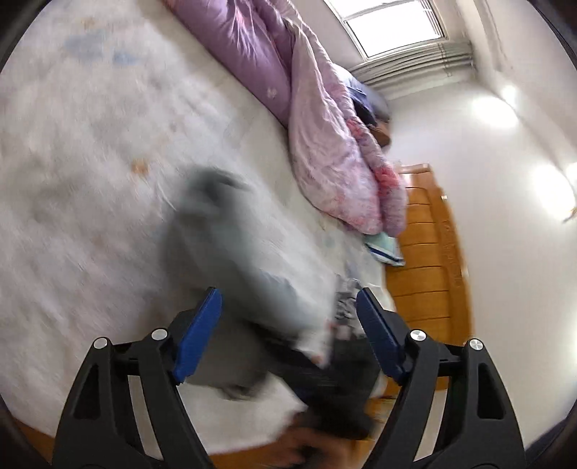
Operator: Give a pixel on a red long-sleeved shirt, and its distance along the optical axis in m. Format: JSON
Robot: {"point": null, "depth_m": null}
